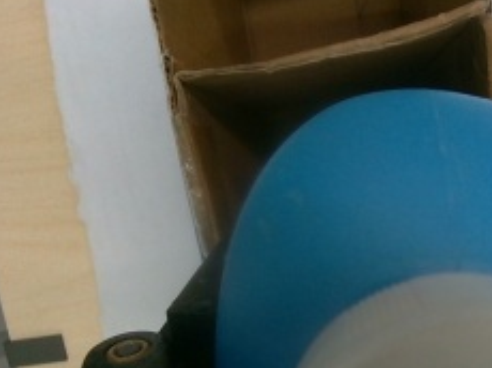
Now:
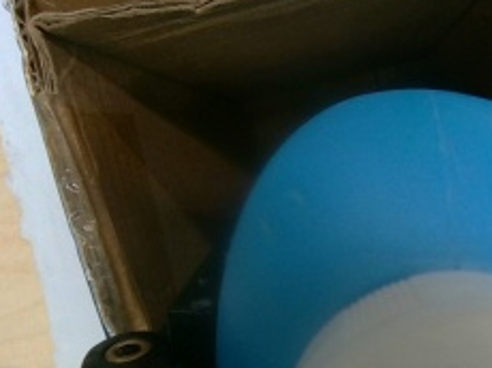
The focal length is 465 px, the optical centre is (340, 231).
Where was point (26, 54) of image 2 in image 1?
[169, 92]
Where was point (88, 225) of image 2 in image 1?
[198, 193]
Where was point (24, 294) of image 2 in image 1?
[74, 267]
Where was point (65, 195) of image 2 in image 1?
[185, 174]
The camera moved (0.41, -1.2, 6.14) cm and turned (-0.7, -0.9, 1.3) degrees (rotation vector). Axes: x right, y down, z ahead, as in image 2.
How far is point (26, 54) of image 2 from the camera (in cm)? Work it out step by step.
Same point in image 1: (169, 92)
Lens distortion: small
Without the rotation = (169, 92) rotated by (0.7, 0.9, -1.3) degrees = (173, 90)
Disparity in x = 173 - 26 = 147 px
Pixels from centre = 173 - 340 = -167 px
Depth = (focal length · move right - pixels from centre · move ahead) / disparity = (465 · 0.41 - (-167) · 6.14) / 147 = (190.65 - (-1025.38)) / 147 = 1216.03 / 147 = 8.3 cm
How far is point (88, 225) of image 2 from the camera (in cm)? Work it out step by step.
Same point in image 1: (198, 193)
Lens distortion: small
Without the rotation = (198, 193) rotated by (0.7, 0.9, -1.3) degrees = (205, 191)
Disparity in x = 205 - 88 = 117 px
Pixels from centre = 205 - 340 = -135 px
Depth = (focal length · move right - pixels from centre · move ahead) / disparity = (465 · 0.41 - (-135) · 6.14) / 117 = (190.65 - (-828.9)) / 117 = 1019.55 / 117 = 8.7 cm
